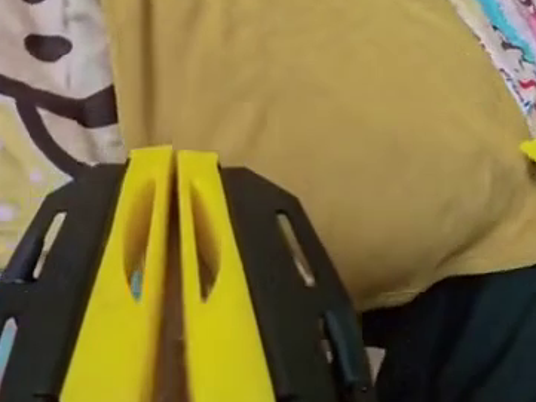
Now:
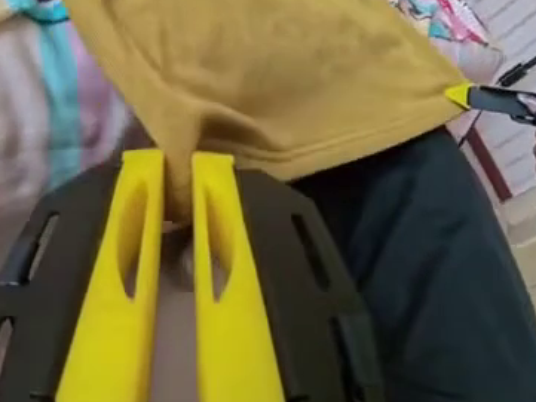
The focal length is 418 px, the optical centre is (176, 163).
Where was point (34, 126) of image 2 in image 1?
hidden
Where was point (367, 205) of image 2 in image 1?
[460, 350]
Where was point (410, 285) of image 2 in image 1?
out of view
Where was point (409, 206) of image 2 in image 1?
[502, 364]
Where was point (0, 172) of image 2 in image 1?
hidden
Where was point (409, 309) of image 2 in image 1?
out of view
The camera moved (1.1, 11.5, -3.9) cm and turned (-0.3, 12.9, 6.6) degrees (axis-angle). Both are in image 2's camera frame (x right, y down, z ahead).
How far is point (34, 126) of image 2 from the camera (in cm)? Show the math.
In image 1: hidden, so can't triangulate
Depth by eye ≈ 22.3 cm
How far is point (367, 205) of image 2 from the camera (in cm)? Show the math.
In image 1: (460, 350)
Lens distortion: too large to triangulate
Depth by eye ≈ 45.4 cm
